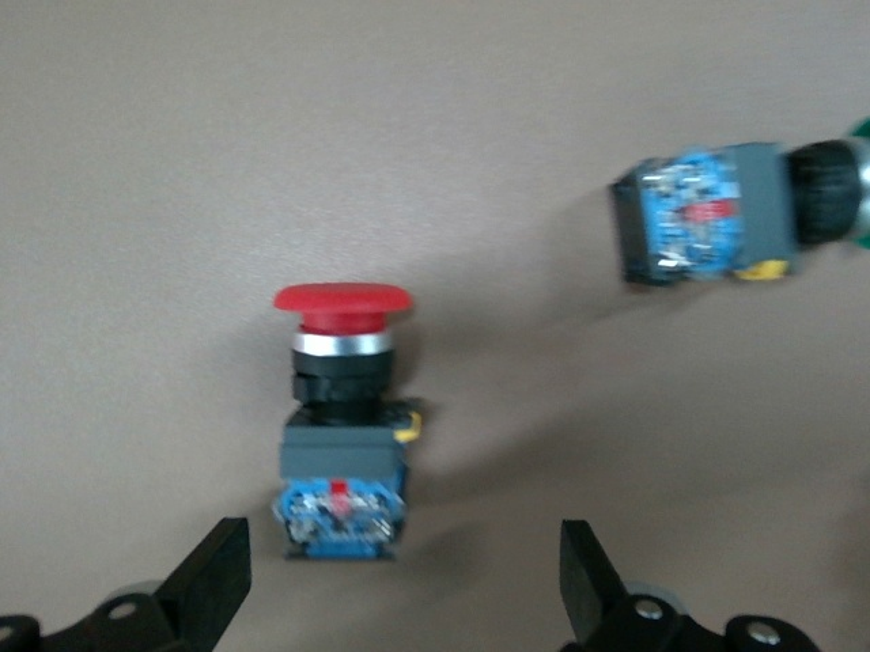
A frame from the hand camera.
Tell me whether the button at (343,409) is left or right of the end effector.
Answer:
left
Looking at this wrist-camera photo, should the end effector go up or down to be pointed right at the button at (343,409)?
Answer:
up
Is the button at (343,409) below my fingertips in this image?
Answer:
no
